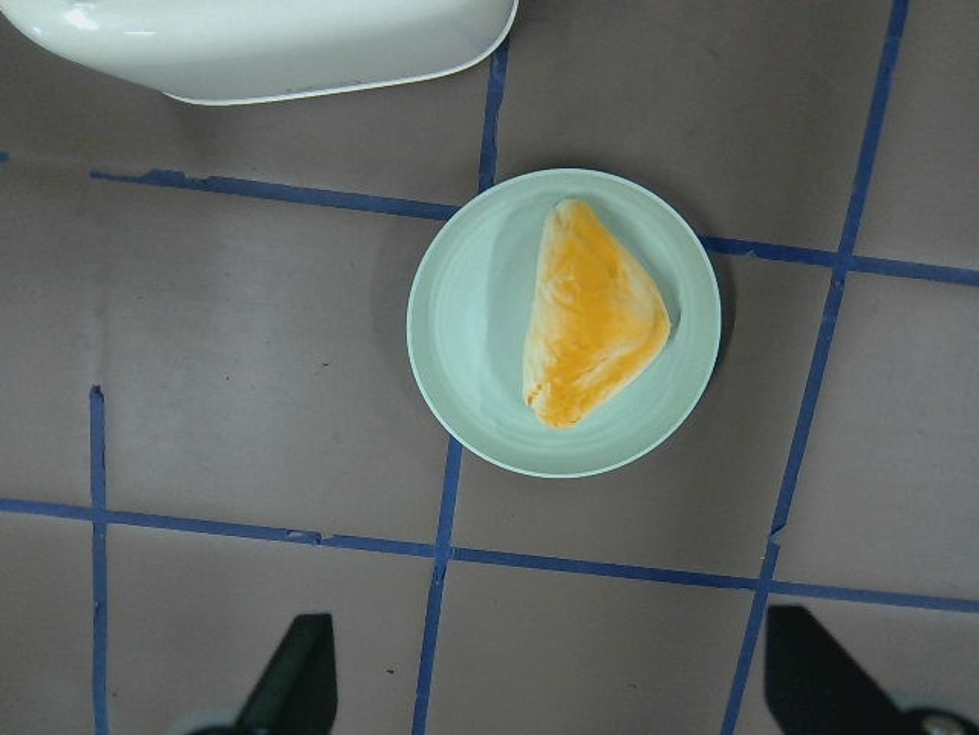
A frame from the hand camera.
With a tolerance of 4 cm, is the gripper pointed at the triangular pastry? Answer yes or no.
No
Within 2 cm, is the end effector aimed at the green plate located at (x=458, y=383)? Answer yes or no.
No
How much farther forward along the tool axis is the green plate than the fingertips? Round it.
31 cm
How far is it, along the gripper's heading, from the fingertips to the triangular pastry? Round it.
27 cm
